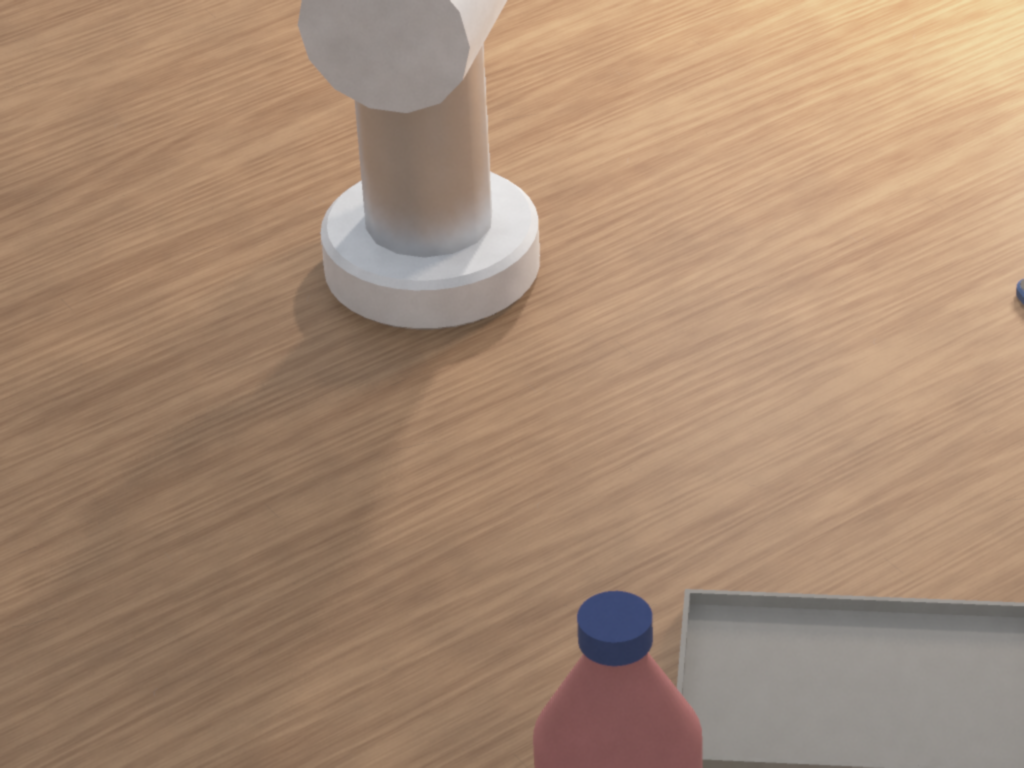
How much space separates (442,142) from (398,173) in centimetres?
3.3

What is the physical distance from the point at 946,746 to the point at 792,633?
0.347 ft

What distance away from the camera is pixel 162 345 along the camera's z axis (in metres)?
1.66

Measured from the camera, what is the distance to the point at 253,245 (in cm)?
173.5

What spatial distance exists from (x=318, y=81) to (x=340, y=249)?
242 mm

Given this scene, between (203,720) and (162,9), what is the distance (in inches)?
27.02

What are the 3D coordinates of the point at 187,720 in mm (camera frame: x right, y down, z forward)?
(-160, 165, 1420)

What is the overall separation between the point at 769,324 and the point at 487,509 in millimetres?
223

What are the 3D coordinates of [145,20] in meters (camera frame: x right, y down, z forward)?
(-0.247, -0.245, 1.946)

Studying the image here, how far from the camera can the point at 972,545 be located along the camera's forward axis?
1498 millimetres

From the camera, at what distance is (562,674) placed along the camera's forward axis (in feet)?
4.71

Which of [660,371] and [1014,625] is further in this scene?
[660,371]

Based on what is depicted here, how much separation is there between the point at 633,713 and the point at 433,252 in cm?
55.4

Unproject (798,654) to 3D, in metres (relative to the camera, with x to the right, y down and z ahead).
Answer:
(0.142, 0.134, 1.435)

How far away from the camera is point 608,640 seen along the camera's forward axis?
1133 mm

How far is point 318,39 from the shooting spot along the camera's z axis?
156.5 centimetres

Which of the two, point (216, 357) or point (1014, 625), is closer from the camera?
point (1014, 625)

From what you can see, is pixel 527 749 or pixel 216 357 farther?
pixel 216 357

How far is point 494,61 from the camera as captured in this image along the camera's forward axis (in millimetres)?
1888

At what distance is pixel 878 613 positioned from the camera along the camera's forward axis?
1456 mm

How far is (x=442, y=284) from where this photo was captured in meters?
1.64
